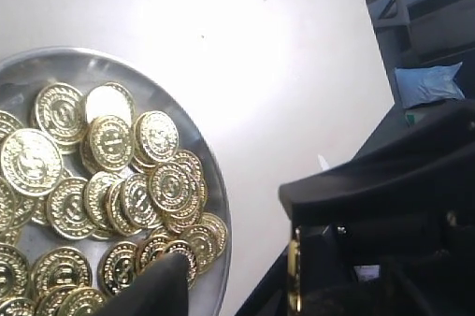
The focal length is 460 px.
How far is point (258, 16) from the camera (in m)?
0.479
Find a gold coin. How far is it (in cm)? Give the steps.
Position in the image: (30, 160)
Endpoints: (10, 134), (51, 190)
Span in pixels = √((51 − 10)² + (190 − 134)²) = 69 px
Actual span ≈ 3.4 cm
Distance = focal length × actual span / span in pixels = 460 × 3.4 / 69 = 22.7 cm
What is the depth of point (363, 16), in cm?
80.0
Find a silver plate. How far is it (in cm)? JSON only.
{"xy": [16, 79], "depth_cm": 23.5}
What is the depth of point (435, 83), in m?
3.646
